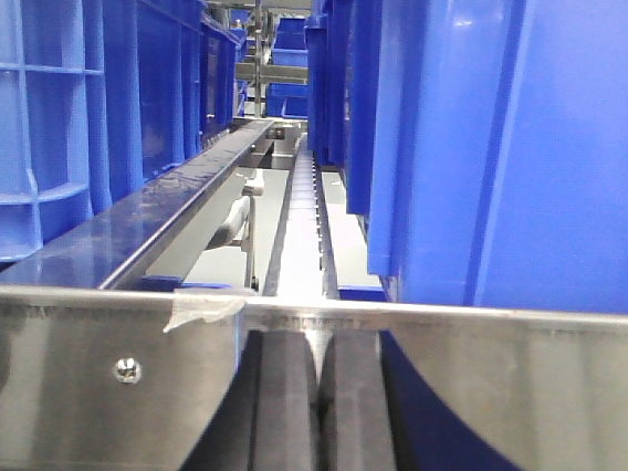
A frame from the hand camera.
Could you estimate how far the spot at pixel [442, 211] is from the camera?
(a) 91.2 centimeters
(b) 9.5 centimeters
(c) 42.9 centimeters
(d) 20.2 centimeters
d

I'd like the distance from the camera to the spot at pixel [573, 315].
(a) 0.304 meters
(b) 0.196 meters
b

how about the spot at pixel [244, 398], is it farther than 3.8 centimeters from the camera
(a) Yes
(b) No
a

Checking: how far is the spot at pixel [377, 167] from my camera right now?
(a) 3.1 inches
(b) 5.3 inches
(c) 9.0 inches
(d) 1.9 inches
c

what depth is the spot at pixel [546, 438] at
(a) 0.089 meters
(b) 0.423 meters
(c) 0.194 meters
c

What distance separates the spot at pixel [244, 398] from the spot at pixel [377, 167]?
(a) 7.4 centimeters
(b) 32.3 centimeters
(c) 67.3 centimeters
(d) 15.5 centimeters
d

